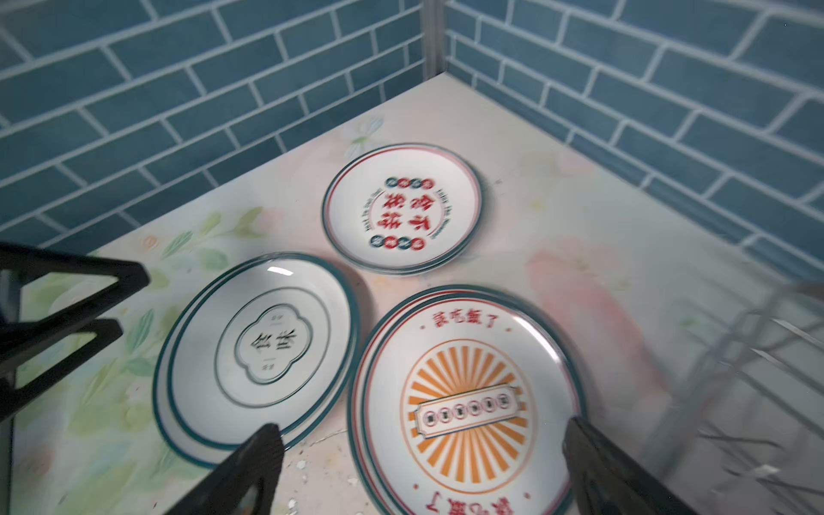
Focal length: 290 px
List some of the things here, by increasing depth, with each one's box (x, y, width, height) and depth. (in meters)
1. white plate: [154, 254, 203, 212], 0.249 m
2. white plate: [350, 288, 236, 226], 0.257 m
3. white plate: [322, 144, 160, 130], 0.380 m

